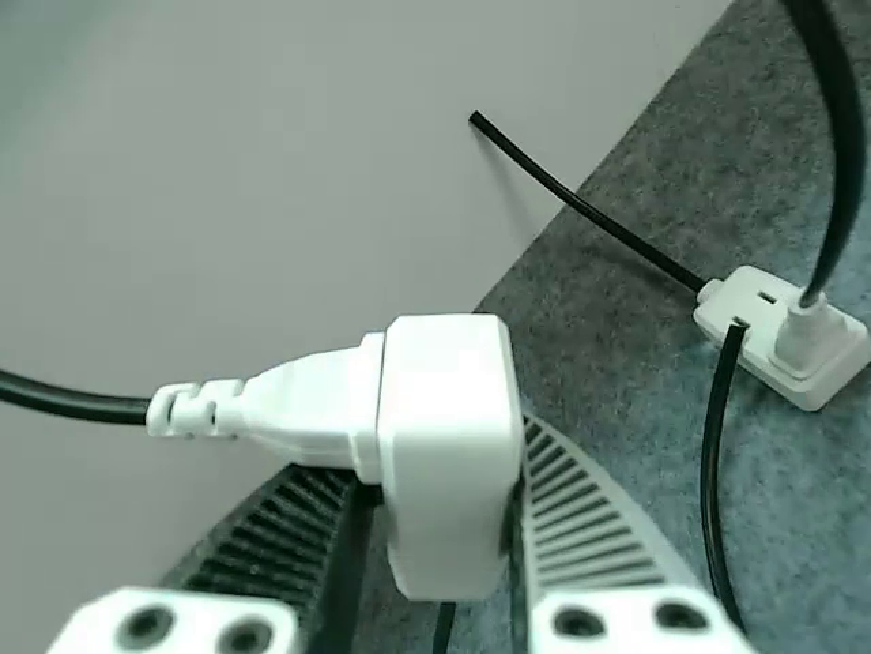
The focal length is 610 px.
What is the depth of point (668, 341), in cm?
25.6
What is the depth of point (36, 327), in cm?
22.0
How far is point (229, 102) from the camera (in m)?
0.22
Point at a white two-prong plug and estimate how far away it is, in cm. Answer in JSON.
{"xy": [806, 353], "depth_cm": 19.7}
